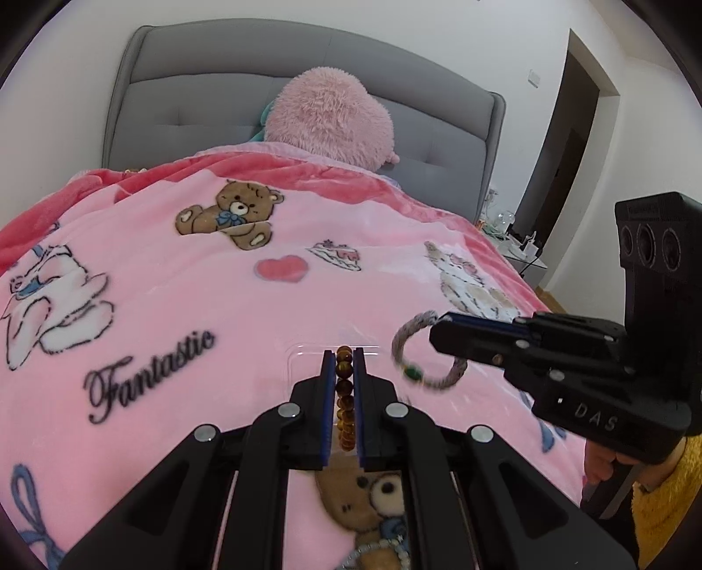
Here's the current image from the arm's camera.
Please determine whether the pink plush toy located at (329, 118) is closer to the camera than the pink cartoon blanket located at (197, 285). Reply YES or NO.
NO
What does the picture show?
A gripper holds a string of brown beads over a bed with a pink cartoon blanket, while a second hand-held gripper holds a grey braided loop.
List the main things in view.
Bed, blanket, headboard, fluffy plush, bracelets, grippers
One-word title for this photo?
Bedroom
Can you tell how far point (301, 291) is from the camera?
14.0 inches
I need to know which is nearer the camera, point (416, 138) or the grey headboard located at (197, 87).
the grey headboard located at (197, 87)
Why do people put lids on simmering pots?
To keep heat and moisture in
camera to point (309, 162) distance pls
24.3 inches
